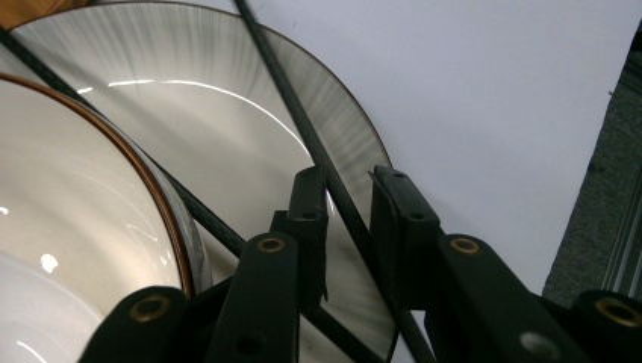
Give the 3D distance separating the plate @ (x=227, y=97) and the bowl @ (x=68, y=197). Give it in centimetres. The actual distance between the plate @ (x=227, y=97) and the bowl @ (x=68, y=197) is close to 6.7 cm.
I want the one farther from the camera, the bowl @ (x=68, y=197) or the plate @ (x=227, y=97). Of the pair the bowl @ (x=68, y=197) and the plate @ (x=227, y=97), the one farther out is the plate.
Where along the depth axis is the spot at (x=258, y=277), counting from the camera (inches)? From where the picture was taken, the spot at (x=258, y=277) is about 2.4 in away.
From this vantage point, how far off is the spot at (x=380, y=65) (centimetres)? Relative to the camera, the spot at (x=380, y=65) sits at a depth of 16.2 cm.
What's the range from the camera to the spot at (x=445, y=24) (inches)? The distance between the lens and the spot at (x=445, y=24) is 6.7 in.
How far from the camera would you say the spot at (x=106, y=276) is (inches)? Looking through the camera, the spot at (x=106, y=276) is about 4.3 in away.
